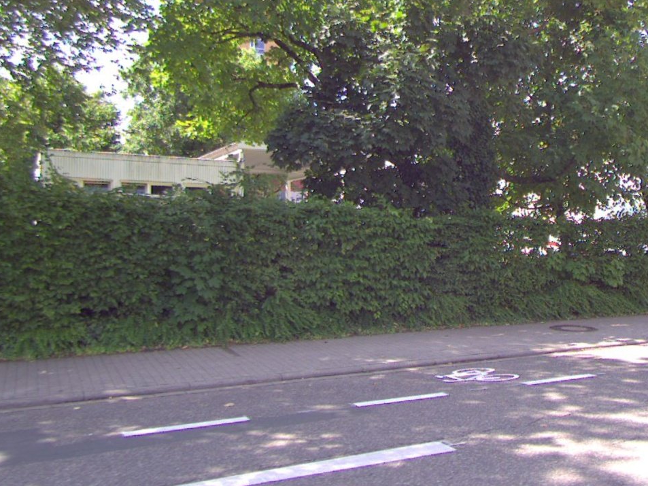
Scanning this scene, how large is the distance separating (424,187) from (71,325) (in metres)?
6.42

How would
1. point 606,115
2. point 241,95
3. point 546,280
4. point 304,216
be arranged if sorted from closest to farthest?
1. point 304,216
2. point 606,115
3. point 546,280
4. point 241,95

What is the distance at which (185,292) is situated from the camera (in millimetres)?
9356

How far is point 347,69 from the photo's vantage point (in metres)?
11.8

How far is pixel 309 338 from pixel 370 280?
1.53 metres

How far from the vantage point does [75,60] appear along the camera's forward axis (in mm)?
13734

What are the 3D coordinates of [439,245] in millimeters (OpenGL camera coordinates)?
(1941, -35, -11059)

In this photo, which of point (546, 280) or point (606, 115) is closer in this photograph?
point (606, 115)

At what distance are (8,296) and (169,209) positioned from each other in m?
2.22

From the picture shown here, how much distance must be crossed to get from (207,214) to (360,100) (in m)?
3.86

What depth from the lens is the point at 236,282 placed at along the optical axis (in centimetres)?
968

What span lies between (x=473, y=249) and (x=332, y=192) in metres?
2.77

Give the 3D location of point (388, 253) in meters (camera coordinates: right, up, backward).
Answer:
(1.03, -0.16, -10.57)

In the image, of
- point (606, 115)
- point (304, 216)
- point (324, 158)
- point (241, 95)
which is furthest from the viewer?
point (241, 95)

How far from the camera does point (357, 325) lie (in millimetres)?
10346

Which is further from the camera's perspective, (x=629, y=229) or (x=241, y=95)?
(x=241, y=95)

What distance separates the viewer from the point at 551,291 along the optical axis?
12.1 meters

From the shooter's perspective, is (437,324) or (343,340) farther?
(437,324)

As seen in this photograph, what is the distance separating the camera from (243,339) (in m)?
9.48

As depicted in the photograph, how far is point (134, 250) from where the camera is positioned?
909 cm

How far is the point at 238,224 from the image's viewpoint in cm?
963

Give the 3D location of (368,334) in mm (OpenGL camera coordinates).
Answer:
(650, -1262, -9587)

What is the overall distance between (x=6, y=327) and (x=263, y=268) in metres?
3.29
